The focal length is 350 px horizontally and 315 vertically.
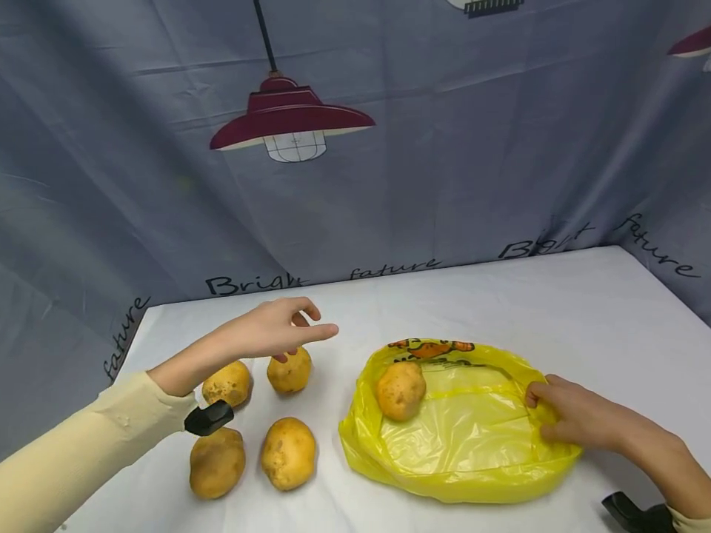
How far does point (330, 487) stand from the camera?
1.495 feet

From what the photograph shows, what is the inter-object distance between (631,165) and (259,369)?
0.74m

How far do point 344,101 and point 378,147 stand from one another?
0.08 meters

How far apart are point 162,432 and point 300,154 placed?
378 mm

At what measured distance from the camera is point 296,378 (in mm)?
539

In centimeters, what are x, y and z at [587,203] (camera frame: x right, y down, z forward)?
(42.2, -12.7, 63.8)

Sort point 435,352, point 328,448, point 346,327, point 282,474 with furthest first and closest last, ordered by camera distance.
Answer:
1. point 346,327
2. point 435,352
3. point 328,448
4. point 282,474

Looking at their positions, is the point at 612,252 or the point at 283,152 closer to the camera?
the point at 283,152

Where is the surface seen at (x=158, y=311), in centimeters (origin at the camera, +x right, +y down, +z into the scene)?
(-40.1, 10.3, 71.6)

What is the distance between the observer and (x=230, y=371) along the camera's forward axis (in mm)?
535

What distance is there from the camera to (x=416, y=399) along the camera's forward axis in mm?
491

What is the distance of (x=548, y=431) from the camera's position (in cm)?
43.5

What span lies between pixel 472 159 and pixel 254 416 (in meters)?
0.53

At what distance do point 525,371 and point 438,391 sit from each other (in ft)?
0.42

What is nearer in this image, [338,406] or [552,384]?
[552,384]

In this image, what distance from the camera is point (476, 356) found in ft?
1.74

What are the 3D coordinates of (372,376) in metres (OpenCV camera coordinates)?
(0.025, 0.183, 0.526)

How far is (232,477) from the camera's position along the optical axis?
44.4 centimetres

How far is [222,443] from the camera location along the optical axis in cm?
46.2

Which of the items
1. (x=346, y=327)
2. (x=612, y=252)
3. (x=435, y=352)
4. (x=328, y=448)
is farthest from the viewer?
(x=612, y=252)

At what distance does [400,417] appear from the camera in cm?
48.6

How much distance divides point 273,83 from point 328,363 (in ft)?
1.50

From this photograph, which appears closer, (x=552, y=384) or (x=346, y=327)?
(x=552, y=384)
